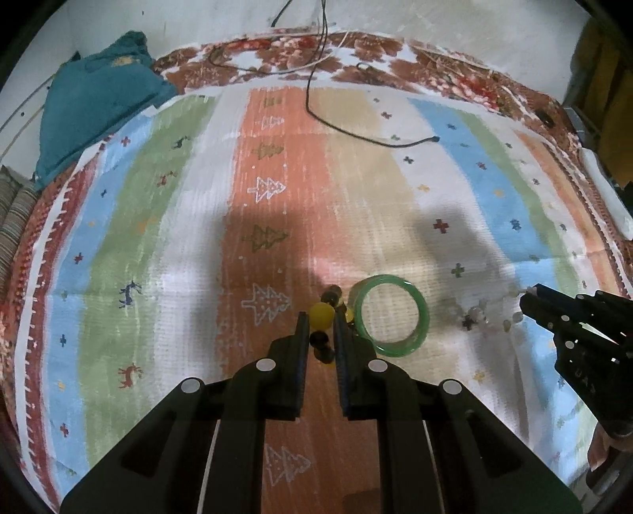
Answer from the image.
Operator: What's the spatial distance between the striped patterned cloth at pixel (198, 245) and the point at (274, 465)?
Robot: 20.7 cm
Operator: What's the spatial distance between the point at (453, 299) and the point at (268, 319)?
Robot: 17.5 cm
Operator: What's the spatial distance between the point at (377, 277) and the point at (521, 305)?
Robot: 13.3 cm
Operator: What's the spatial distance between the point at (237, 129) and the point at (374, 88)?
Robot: 30.6 cm
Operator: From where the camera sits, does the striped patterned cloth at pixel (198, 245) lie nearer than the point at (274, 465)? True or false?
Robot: false
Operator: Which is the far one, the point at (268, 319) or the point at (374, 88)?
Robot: the point at (374, 88)
